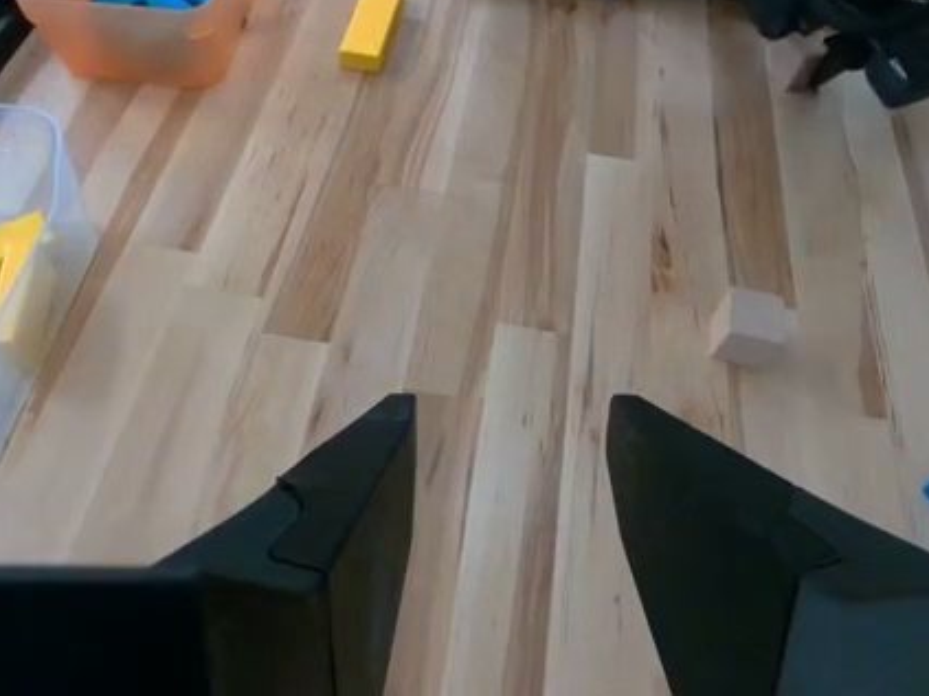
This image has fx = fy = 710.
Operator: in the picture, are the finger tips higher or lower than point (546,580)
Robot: In the picture, the finger tips appear higher than point (546,580).
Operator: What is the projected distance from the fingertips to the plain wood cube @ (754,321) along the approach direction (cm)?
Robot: The plain wood cube @ (754,321): 26 cm.
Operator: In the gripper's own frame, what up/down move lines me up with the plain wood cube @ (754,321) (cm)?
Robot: It's 8 cm down.
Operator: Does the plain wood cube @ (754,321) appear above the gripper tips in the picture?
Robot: Yes.
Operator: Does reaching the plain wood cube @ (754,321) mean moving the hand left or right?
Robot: I'm going with right.
